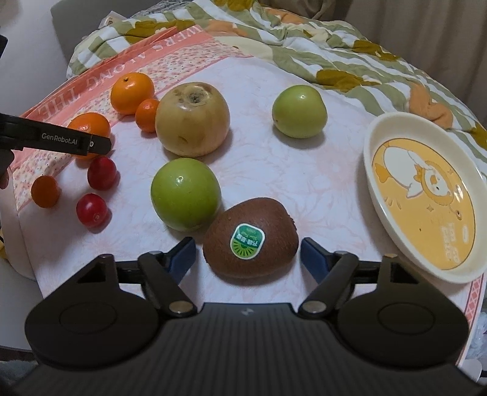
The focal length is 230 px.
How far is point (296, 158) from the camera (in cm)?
21.6
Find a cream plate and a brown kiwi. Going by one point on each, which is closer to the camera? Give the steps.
Cream plate: at (426, 198), depth ≈ 18.4 cm
Brown kiwi: at (250, 237), depth ≈ 13.1 cm
Compare the depths: 13.1 < 18.4
Closer to the camera: brown kiwi
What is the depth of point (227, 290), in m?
0.151
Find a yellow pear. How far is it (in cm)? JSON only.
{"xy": [191, 117], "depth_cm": 17.7}
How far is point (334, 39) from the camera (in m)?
0.801
